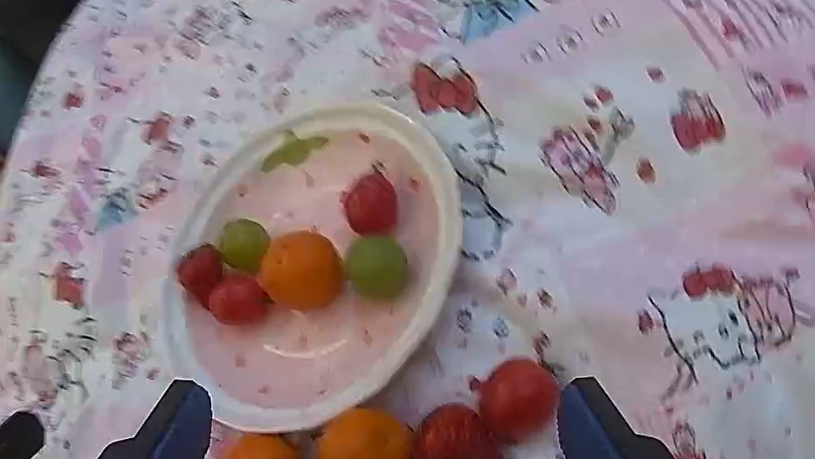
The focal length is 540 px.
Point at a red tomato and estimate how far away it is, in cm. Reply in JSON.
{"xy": [517, 399], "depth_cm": 19.8}
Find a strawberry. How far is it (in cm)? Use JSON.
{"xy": [460, 452], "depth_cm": 19.6}
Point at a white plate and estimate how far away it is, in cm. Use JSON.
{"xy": [441, 275], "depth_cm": 24.3}
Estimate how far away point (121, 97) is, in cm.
48.4
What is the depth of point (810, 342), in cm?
15.1
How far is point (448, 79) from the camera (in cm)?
29.2
